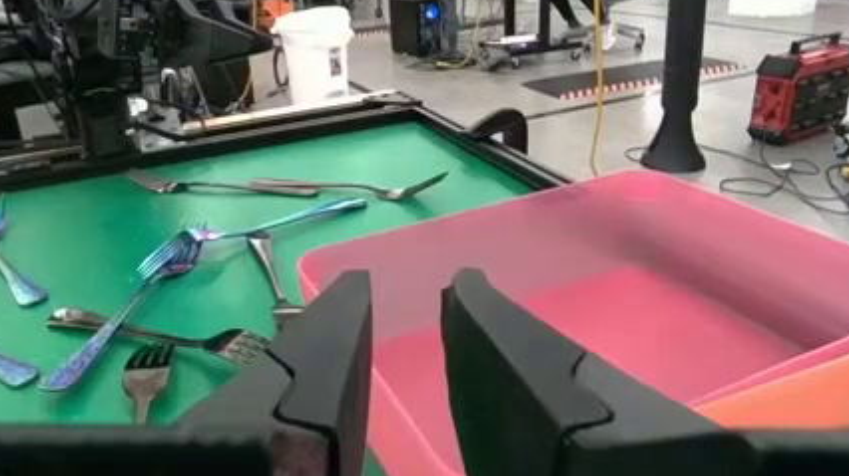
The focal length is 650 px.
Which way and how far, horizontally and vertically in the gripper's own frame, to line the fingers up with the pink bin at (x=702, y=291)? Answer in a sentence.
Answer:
Move the gripper 203 millimeters to the right and 138 millimeters down.
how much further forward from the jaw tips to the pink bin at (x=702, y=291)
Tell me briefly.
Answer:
Around 243 millimeters to go.
